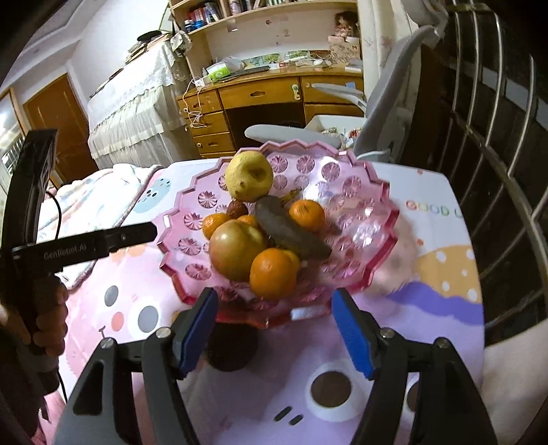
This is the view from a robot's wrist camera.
Q: Would the pink scalloped fruit bowl @ <377, 219> have to move leftward in the picture to reach its centre?
A: Yes
Q: Taking image rows numbered from the bottom, is the row of the reddish apple minus the row of the yellow pear negative or positive?
A: Negative
